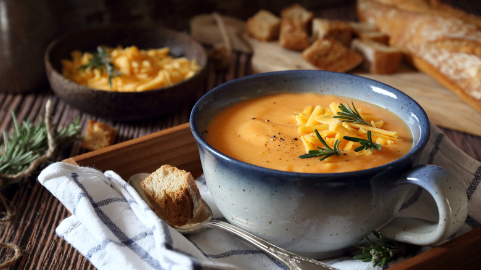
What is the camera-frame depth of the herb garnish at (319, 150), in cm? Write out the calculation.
Edge pixels: (299, 157), (341, 140)
Actual span parallel to the image plane ≈ 2.3 cm
Span in pixels = √((341 − 299)² + (157 − 140)²) = 45 px
Focal length ≈ 770 px
Depth = focal length × actual span ÷ span in pixels = 770 × 2.3 ÷ 45 = 39.4 cm
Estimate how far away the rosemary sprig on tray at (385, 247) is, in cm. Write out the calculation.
Edge pixels: (364, 236), (411, 254)
Actual span parallel to the image plane ≈ 2.6 cm
Span in pixels = √((411 − 364)² + (254 − 236)²) = 50 px
Depth = focal length × actual span ÷ span in pixels = 770 × 2.6 ÷ 50 = 40.0 cm
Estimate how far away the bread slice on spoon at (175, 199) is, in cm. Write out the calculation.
Edge pixels: (156, 169), (192, 219)
Actual span parallel to the image plane ≈ 3.3 cm
Span in pixels = √((192 − 156)² + (219 − 169)²) = 62 px
Depth = focal length × actual span ÷ span in pixels = 770 × 3.3 ÷ 62 = 41.0 cm
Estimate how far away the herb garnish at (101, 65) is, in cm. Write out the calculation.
Edge pixels: (91, 53), (116, 76)
Actual span parallel to the image plane ≈ 2.7 cm
Span in pixels = √((116 − 91)² + (76 − 53)²) = 34 px
Depth = focal length × actual span ÷ span in pixels = 770 × 2.7 ÷ 34 = 61.1 cm
